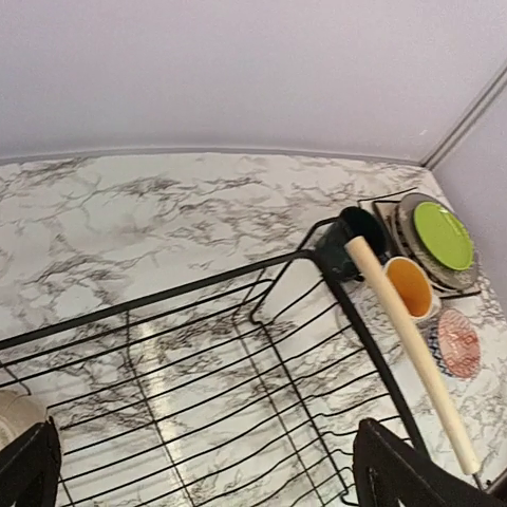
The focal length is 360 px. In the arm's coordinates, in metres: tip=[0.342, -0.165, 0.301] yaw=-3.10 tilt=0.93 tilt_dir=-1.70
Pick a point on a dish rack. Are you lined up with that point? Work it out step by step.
Dish rack: pixel (222, 390)
Where the gripper would land if lowered vertically: (148, 436)
Error right in the picture ≈ 0.087 m
Error up in the picture ≈ 0.055 m
Picture right, in the arm's axes = (cos(yaw), sin(yaw)) = (cos(-3.10), sin(-3.10)) = (-0.999, -0.042)
Picture up, in the arm's axes = (-sin(yaw), cos(yaw)) = (0.042, -0.999)
Move = error right * picture right + error up * picture up = 0.087 * (-0.999, -0.042) + 0.055 * (0.042, -0.999) = (-0.085, -0.059) m
Goal = tip + move = (0.342, -0.165) + (-0.085, -0.059) = (0.257, -0.224) m
Length of the move = sqrt((-0.085)^2 + (-0.059)^2) = 0.103 m
Lined up (within 0.02 m)? 0.103 >= 0.02, so no
